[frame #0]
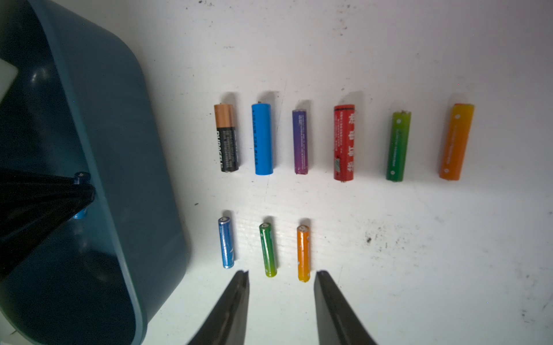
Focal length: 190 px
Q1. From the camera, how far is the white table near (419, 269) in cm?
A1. 14.6

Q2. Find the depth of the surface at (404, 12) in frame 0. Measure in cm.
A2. 11.7

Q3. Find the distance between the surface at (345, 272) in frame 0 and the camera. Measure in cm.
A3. 15.9

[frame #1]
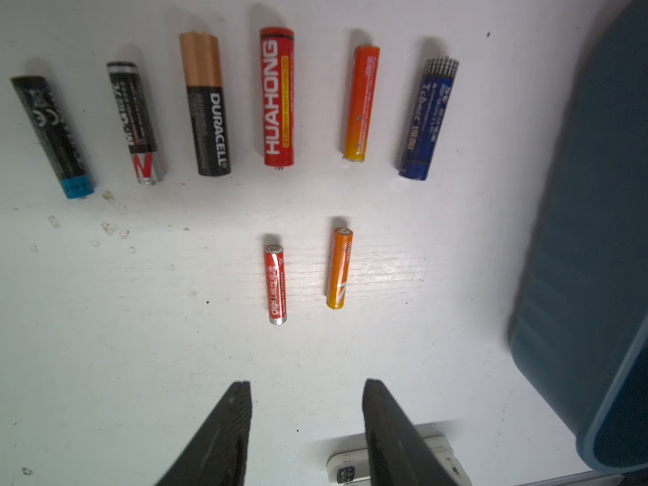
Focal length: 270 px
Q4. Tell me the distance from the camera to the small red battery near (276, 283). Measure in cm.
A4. 14.1

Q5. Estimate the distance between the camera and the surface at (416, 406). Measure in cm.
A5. 21.7

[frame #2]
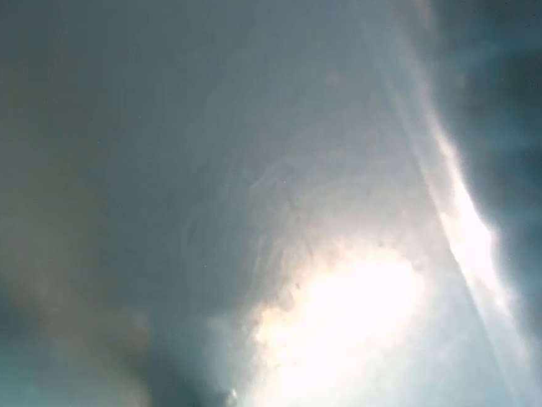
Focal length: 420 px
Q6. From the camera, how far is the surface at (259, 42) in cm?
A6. 7.5

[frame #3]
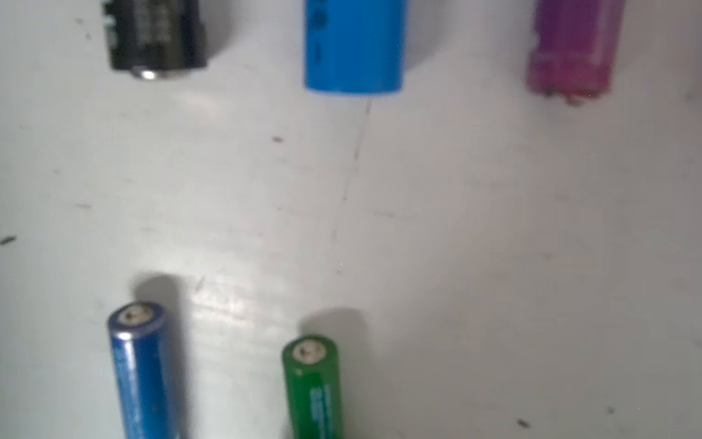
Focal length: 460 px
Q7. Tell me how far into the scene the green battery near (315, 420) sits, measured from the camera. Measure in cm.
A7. 8.3

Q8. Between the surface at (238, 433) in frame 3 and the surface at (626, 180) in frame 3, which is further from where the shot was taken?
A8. surface at (238, 433) in frame 3

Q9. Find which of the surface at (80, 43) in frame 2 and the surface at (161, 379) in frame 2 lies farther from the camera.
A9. surface at (161, 379) in frame 2

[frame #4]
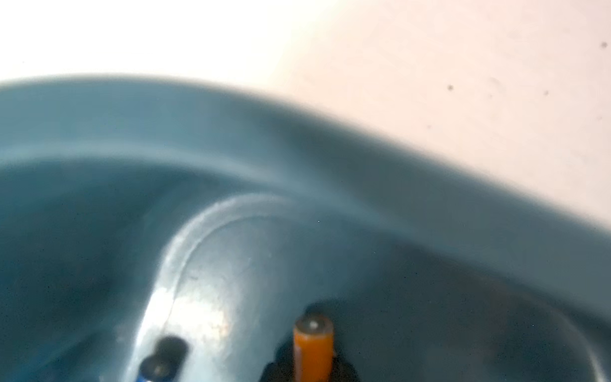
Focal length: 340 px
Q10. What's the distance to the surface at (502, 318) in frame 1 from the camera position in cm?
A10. 19.6

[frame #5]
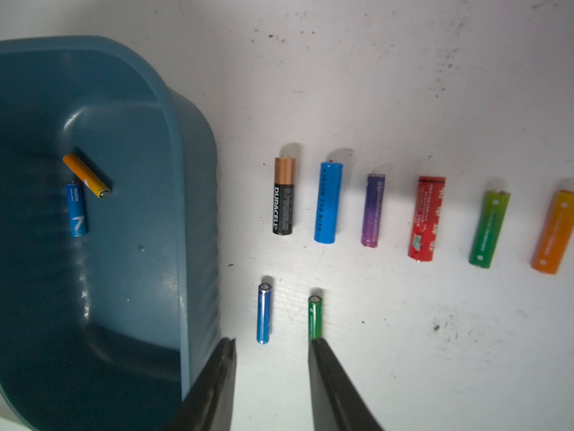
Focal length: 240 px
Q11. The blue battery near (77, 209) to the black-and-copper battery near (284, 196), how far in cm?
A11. 17.6

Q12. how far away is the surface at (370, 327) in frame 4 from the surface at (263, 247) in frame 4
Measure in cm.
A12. 3.5

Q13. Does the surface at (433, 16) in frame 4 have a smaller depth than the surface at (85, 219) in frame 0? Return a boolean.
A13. true

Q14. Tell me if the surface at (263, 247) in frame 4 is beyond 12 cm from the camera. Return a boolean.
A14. false

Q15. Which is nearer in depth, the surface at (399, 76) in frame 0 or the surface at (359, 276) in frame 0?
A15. surface at (399, 76) in frame 0

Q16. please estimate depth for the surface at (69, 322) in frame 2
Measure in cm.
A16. 8.7

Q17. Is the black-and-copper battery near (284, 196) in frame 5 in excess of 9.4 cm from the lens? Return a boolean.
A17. true

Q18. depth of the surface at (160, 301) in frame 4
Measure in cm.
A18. 9.1

